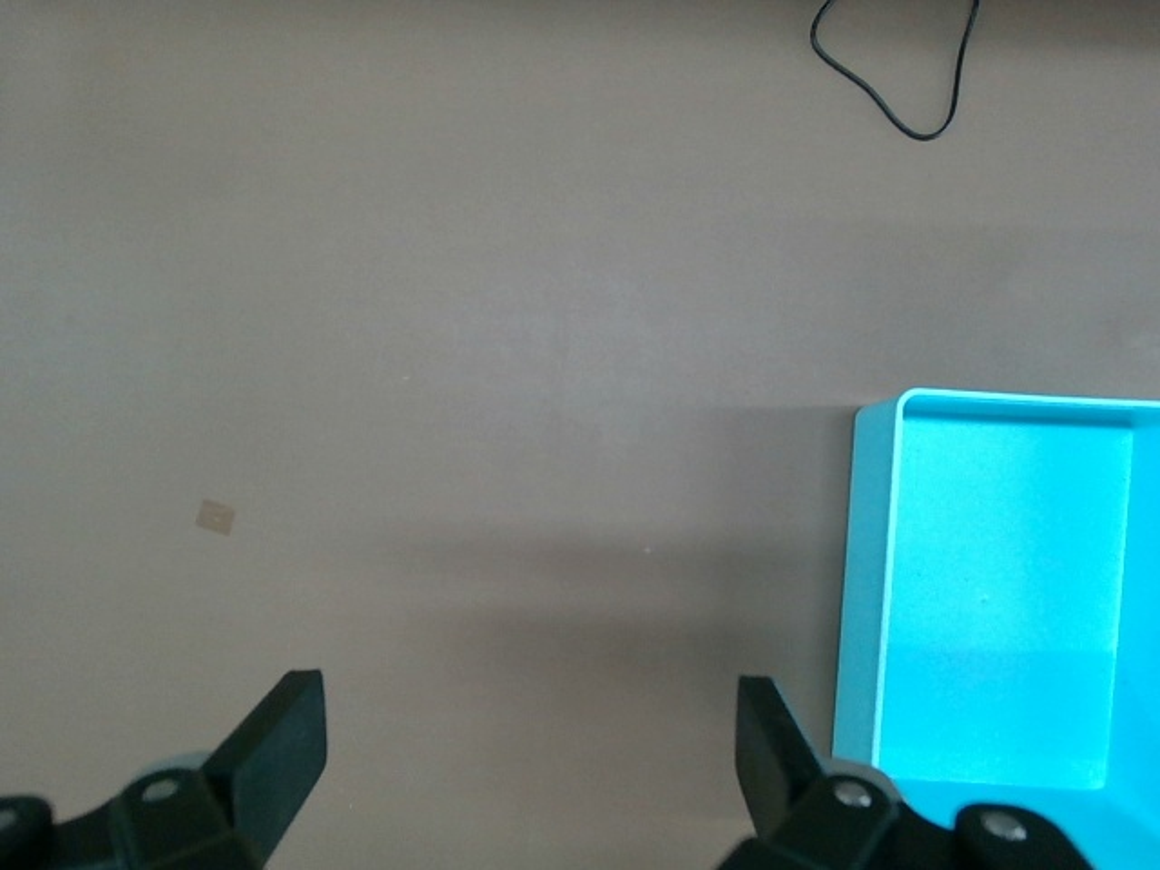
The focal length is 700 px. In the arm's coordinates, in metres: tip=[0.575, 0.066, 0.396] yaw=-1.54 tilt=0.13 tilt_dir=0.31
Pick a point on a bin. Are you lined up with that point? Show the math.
Bin: pixel (854, 599)
Going straight down, the gripper lands at: (584, 514)
Offset right in the picture: about 0.206 m
Offset up in the picture: about -0.063 m
Picture right, in the arm's axes = (cos(yaw), sin(yaw)) = (cos(-1.54), sin(-1.54)) = (0.031, -1.000)
Picture up, in the arm's axes = (-sin(yaw), cos(yaw)) = (1.000, 0.031)
Move = offset right * picture right + offset up * picture up = 0.206 * (0.031, -1.000) + (-0.063) * (1.000, 0.031) = (-0.057, -0.208) m
New position = tip + move = (0.575, 0.066) + (-0.057, -0.208) = (0.518, -0.142) m
Length of the move = sqrt((-0.057)^2 + (-0.208)^2) = 0.216 m
Lined up (within 0.02 m)? 0.216 >= 0.02, so no
